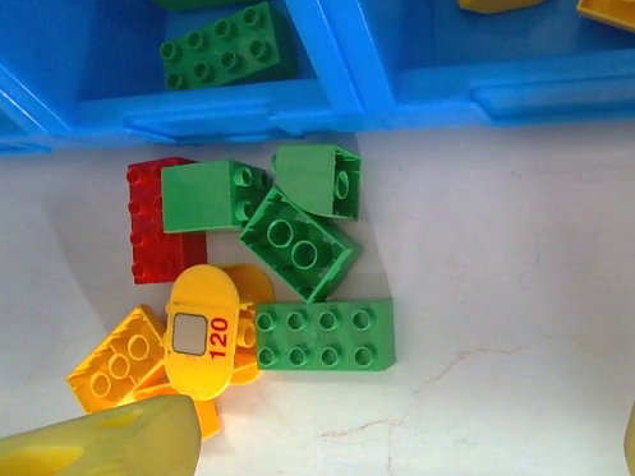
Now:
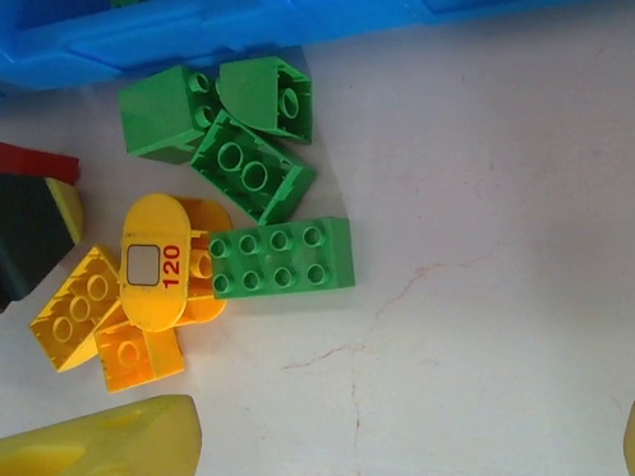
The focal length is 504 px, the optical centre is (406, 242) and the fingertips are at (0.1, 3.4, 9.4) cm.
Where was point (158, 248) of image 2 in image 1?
[205, 319]
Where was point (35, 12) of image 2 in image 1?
[94, 80]
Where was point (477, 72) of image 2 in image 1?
[526, 169]
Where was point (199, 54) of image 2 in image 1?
[254, 131]
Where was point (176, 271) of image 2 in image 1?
[224, 343]
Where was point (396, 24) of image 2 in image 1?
[454, 124]
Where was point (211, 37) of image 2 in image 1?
[272, 124]
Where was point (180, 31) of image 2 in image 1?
[244, 118]
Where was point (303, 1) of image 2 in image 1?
[374, 110]
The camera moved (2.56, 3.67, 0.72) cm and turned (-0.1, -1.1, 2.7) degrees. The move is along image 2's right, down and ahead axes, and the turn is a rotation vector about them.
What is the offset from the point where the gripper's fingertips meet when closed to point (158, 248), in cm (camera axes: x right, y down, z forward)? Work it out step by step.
In image 1: (205, 319)
Lens distortion: small
Without the rotation = (205, 319) rotated by (0.1, 1.1, -2.7) degrees = (220, 327)
Disparity in y = 327 - 248 = 79 px
Pixels from centre = 327 - 242 = 85 px
Depth = (focal length × move down - pixels from centre × move ahead) / disparity = (504 × 3.67 - 85 × 0.72) / 79 = (1849.68 - 61.2) / 79 = 1788.48 / 79 = 22.6 cm
Right of the camera = (x - centre x) × depth / focal length = (158 - 406) × 22.6 / 504 = -11.1 cm
Down from the camera = (y - centre y) × depth / focal length = (248 - 242) × 22.6 / 504 = 0.3 cm
Offset = (right, down, depth) - fingertips = (-11.1, 0.3, 22.6) - (0.1, 3.4, 9.4) = (-11.2, -3.1, 13.2) cm
Is that point where the fingertips would close? no
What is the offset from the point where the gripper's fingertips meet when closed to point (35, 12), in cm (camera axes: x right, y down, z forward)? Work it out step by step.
In image 1: (94, 80)
Lens distortion: small
Without the rotation = (94, 80) rotated by (0.1, 1.1, -2.7) degrees = (100, 95)
Disparity in y = 95 - 12 = 83 px
Pixels from centre = 95 - 242 = -147 px
Depth = (focal length × move down - pixels from centre × move ahead) / disparity = (504 × 3.67 - (-147) × 0.72) / 83 = (1849.68 - (-105.84)) / 83 = 1955.52 / 83 = 23.6 cm
Right of the camera ≈ -17.6 cm
Down from the camera ≈ -10.9 cm
Offset = (right, down, depth) - fingertips = (-17.6, -10.9, 23.6) - (0.1, 3.4, 9.4) = (-17.7, -14.3, 14.2) cm
Is that point where the fingertips would close? no
